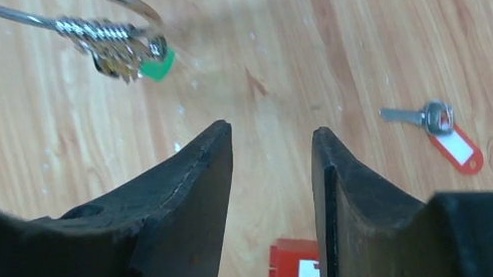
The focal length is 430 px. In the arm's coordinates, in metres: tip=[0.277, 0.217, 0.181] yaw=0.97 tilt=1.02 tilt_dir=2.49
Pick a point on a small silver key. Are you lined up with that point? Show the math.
Small silver key: pixel (432, 117)
Where the gripper would land if lowered straight down: (265, 137)
Error right in the image: about 0.119 m
Error up in the image: about 0.014 m
Image right, in the arm's axes = (cos(yaw), sin(yaw)) = (cos(0.97), sin(0.97)) = (0.565, 0.825)
Image up, in the arm's axes = (-sin(yaw), cos(yaw)) = (-0.825, 0.565)
Move = error right * image right + error up * image up = 0.119 * (0.565, 0.825) + 0.014 * (-0.825, 0.565) = (0.056, 0.106) m
Target = tip + move = (0.277, 0.217) + (0.056, 0.106) = (0.333, 0.323) m
Distance to move = sqrt(0.056^2 + 0.106^2) = 0.120 m
Lined up (within 0.02 m)? 0.120 >= 0.02, so no
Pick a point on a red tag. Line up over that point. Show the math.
Red tag: pixel (456, 146)
Where the gripper would land if lowered straight down: (265, 137)
Error right in the image: about 0.137 m
Error up in the image: about -0.007 m
Image right, in the arm's axes = (cos(yaw), sin(yaw)) = (cos(0.97), sin(0.97)) = (0.565, 0.825)
Image up, in the arm's axes = (-sin(yaw), cos(yaw)) = (-0.825, 0.565)
Move = error right * image right + error up * image up = 0.137 * (0.565, 0.825) + (-0.007) * (-0.825, 0.565) = (0.083, 0.109) m
Target = tip + move = (0.277, 0.217) + (0.083, 0.109) = (0.360, 0.326) m
Distance to move = sqrt(0.083^2 + 0.109^2) = 0.137 m
Already lined up (within 0.02 m)? 0.137 >= 0.02, so no
